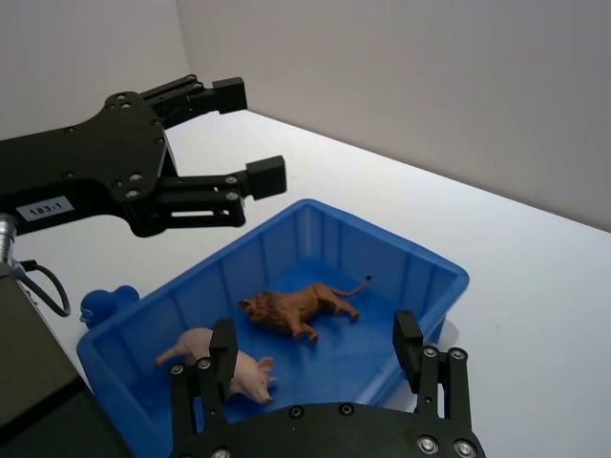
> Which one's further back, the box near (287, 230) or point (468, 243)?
point (468, 243)
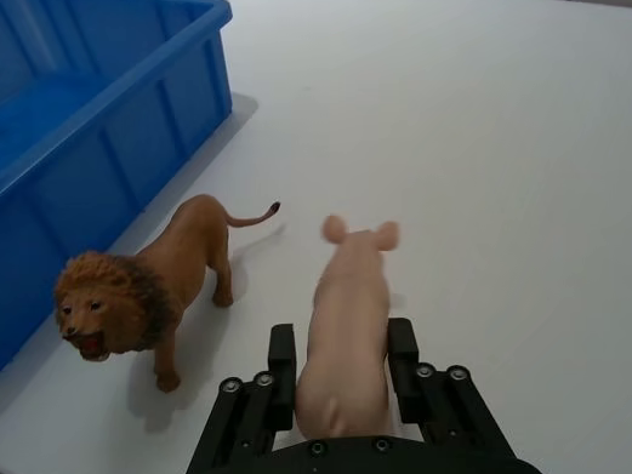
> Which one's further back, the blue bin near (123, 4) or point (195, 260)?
blue bin near (123, 4)
